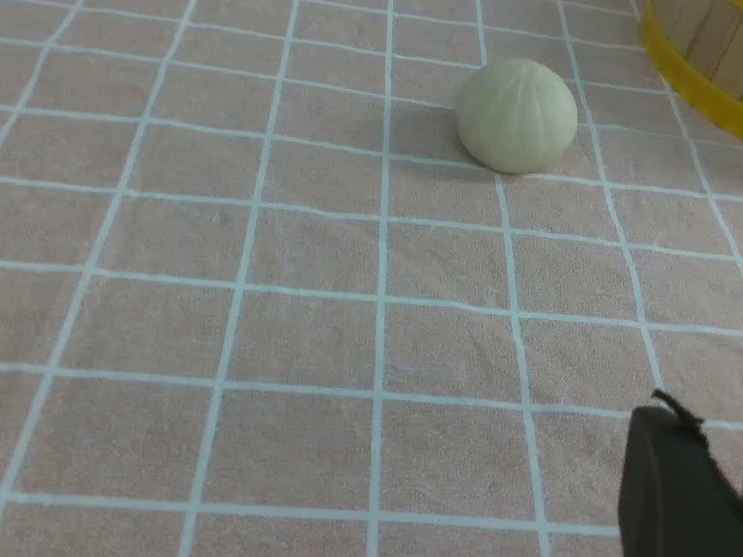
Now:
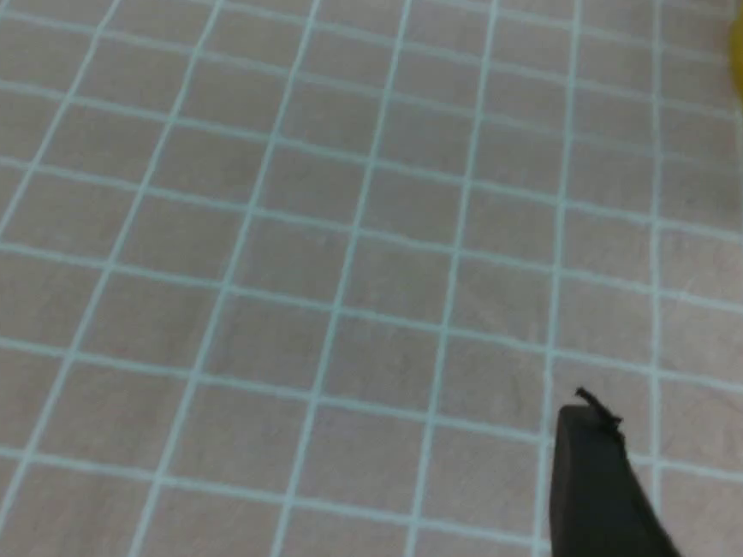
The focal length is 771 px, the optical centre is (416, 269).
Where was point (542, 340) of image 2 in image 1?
[503, 303]
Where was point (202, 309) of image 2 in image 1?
[53, 295]
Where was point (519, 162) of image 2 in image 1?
[442, 136]
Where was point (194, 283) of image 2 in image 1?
[43, 268]
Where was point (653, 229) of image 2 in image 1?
[605, 191]
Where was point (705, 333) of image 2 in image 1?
[692, 284]
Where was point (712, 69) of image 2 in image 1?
[629, 56]
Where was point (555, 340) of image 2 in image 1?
[517, 303]
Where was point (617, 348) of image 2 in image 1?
[595, 305]
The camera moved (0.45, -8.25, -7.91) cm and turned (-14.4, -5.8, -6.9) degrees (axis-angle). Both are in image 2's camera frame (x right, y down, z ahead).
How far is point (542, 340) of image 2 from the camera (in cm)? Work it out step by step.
In image 1: (503, 303)
Lens distortion: small
Without the rotation = (503, 303) rotated by (14.4, 5.8, 6.9) degrees = (593, 122)
Shift in y = 122 - 340 = -218 px
Pixels from centre = 122 - 269 = -147 px
Depth = (focal length * move down - pixels from centre * move ahead) / shift = (771 * (-8.25) - (-147) * (-7.91)) / (-218) = (-6360.75 - 1162.77) / (-218) = -7523.52 / (-218) = 34.5 cm
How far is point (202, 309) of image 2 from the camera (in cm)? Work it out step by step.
In image 1: (53, 295)
Lens distortion: small
Without the rotation = (53, 295) rotated by (14.4, 5.8, 6.9) degrees = (146, 63)
Shift in y = 63 - 309 = -246 px
Pixels from centre = 63 - 269 = -206 px
Depth = (focal length * move down - pixels from centre * move ahead) / shift = (771 * (-8.25) - (-206) * (-7.91)) / (-246) = (-6360.75 - 1629.46) / (-246) = -7990.21 / (-246) = 32.5 cm
